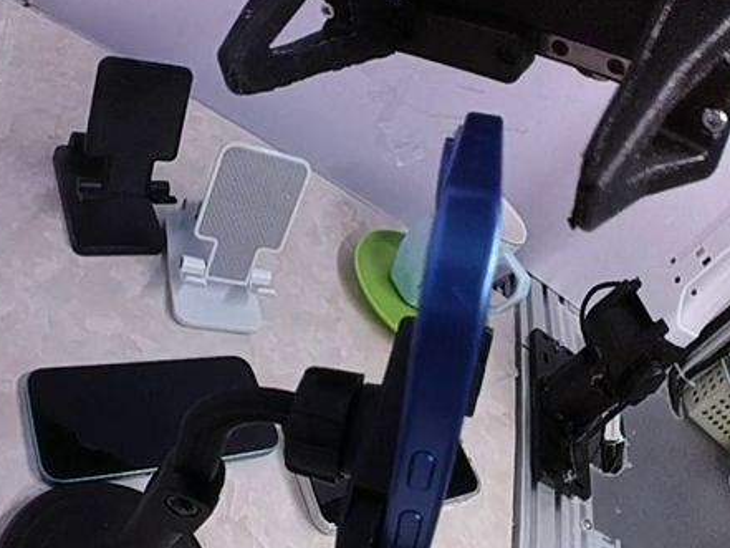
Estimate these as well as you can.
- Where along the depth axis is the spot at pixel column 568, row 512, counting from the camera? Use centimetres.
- Approximately 46.0 cm.
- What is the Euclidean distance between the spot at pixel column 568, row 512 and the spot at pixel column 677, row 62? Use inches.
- Looks like 17.8 in.
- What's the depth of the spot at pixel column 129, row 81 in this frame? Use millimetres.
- Maybe 345 mm.
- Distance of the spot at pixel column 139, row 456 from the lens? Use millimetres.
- Roughly 292 mm.
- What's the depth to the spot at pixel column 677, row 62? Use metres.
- Depth: 0.098 m.
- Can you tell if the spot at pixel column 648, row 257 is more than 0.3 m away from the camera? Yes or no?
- Yes
